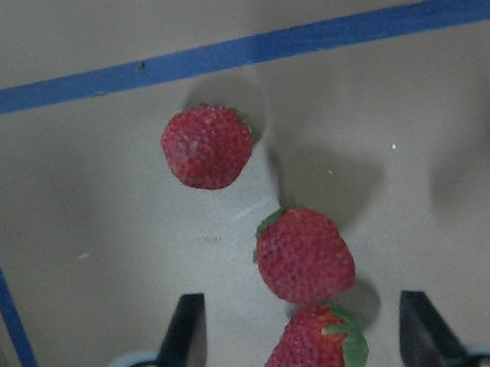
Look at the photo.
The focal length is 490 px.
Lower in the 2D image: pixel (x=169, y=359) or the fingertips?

Pixel (x=169, y=359).

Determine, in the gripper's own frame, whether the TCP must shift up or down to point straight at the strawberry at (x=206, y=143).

Up.

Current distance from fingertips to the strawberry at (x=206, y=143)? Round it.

0.06 m.

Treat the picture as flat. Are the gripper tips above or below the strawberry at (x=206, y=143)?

Below.

